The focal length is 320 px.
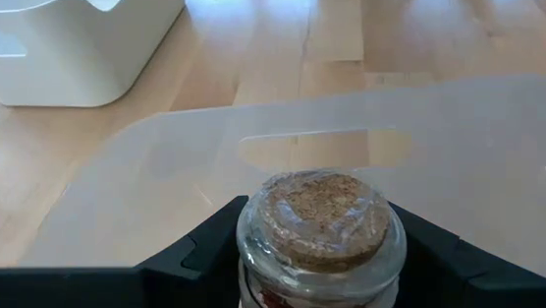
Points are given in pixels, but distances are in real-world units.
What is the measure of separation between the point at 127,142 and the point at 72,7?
0.087 m

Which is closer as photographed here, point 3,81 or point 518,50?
point 518,50

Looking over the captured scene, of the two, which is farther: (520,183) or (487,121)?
(487,121)

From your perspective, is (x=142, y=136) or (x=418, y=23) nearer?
(x=142, y=136)

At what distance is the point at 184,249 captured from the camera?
6.8 cm

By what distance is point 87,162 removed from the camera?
0.197 metres

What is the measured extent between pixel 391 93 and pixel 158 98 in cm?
15.8

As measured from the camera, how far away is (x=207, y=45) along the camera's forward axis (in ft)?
0.853

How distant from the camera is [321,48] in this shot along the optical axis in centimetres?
23.9

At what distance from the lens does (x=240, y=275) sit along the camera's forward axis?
0.079 metres

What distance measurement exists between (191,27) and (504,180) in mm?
257

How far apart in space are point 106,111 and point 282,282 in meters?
0.205

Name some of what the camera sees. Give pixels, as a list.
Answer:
- clear plastic bin (448, 174)
- small glass spice jar (322, 223)

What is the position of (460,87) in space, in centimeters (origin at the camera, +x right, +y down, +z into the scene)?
(11.7, -4.2, 19.8)

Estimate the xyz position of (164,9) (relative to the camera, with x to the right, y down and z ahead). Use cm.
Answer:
(-9.8, -13.0, 28.6)

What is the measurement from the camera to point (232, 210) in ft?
0.304

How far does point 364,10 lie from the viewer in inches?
10.40

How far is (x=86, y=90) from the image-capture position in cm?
22.4
